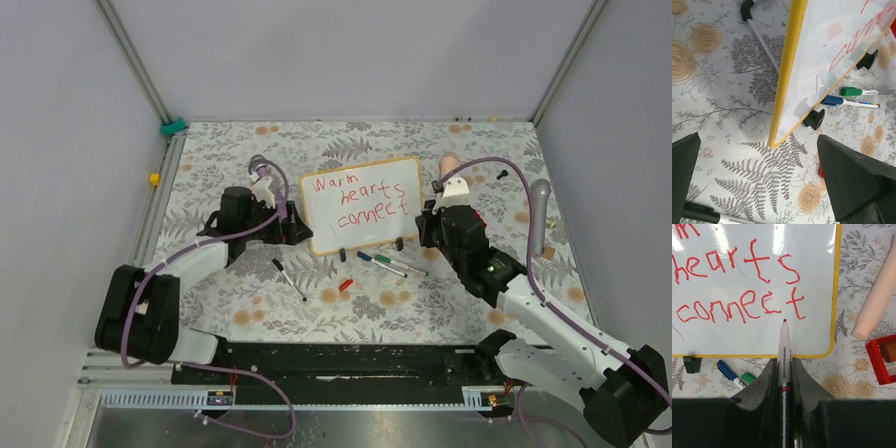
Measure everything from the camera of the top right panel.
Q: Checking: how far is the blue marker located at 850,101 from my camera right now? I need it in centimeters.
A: 32.0 centimeters
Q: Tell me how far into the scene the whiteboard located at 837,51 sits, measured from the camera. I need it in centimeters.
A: 17.7 centimeters
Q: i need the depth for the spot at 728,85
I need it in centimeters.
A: 21.1 centimeters
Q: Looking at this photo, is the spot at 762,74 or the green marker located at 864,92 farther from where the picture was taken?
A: the green marker located at 864,92
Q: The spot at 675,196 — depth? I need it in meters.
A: 0.102 meters
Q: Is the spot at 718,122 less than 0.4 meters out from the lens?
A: yes
